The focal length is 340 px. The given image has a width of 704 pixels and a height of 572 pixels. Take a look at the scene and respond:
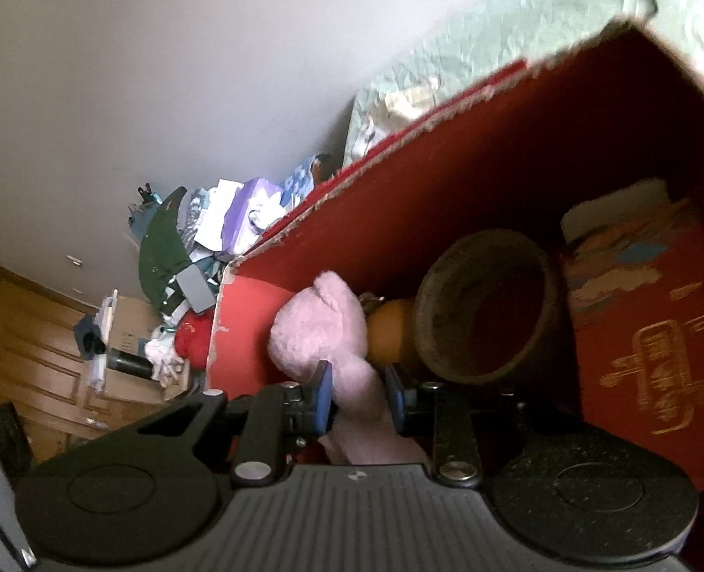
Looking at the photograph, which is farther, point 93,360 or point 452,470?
point 93,360

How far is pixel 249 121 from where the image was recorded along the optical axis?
0.615 metres

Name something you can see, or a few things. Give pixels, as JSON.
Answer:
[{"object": "pink plush bear", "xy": [319, 329]}, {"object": "red cardboard box", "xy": [451, 167]}, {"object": "round brown pot", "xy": [486, 308]}]

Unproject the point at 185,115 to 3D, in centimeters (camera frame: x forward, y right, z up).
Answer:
(59.5, -34.5, 34.9)

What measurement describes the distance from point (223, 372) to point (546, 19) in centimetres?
47.6

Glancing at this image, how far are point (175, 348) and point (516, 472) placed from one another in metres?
0.780

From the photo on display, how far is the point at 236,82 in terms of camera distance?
0.530 metres

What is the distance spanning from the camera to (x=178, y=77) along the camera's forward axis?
50.9 centimetres

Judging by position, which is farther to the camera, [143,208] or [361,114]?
[143,208]

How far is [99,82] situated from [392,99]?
609 mm

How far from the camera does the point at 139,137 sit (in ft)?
2.102

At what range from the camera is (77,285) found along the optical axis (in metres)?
1.515

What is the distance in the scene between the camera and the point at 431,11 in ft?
1.266

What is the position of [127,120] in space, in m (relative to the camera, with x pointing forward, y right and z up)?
(0.591, -0.504, 0.367)

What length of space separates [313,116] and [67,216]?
1.012 m

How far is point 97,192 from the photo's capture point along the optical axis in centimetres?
81.4

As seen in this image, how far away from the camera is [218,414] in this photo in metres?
0.077
